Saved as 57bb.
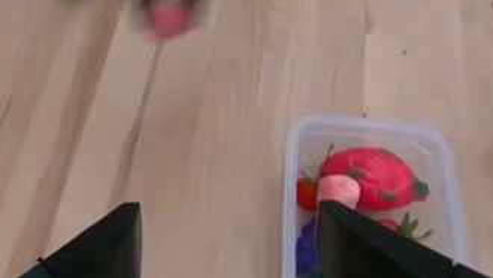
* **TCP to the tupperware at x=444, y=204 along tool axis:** 20.7cm
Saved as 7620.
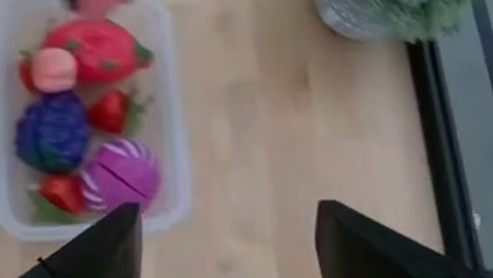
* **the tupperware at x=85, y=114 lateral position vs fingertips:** left: 7.5cm
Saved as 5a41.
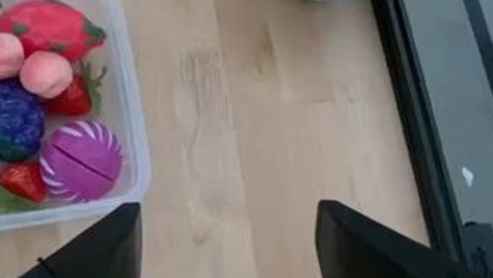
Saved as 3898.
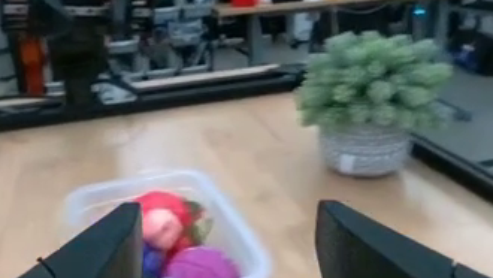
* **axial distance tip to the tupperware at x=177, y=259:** 16.9cm
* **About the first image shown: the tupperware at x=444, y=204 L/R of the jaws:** right
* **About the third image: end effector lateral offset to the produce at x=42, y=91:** left: 10.0cm
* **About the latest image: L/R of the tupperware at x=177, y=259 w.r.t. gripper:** left
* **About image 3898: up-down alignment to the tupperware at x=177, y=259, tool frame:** down: 12.6cm
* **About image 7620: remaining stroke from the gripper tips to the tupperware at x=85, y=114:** 21.6cm
